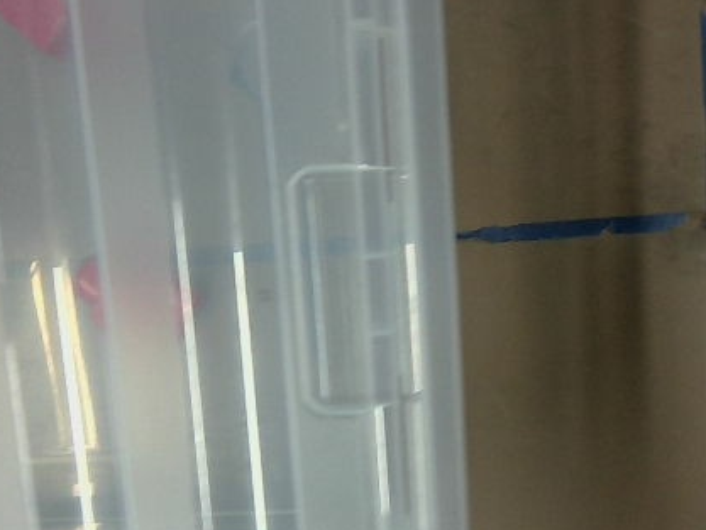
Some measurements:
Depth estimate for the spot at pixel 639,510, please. The spot at pixel 639,510 sits 45.1 centimetres from the camera.
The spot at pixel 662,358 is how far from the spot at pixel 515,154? The segment joining the spot at pixel 515,154 and the spot at pixel 662,358 has a length of 14.4 centimetres.
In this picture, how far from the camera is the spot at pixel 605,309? The distance from the camera to the spot at pixel 605,309 is 43.9 centimetres.
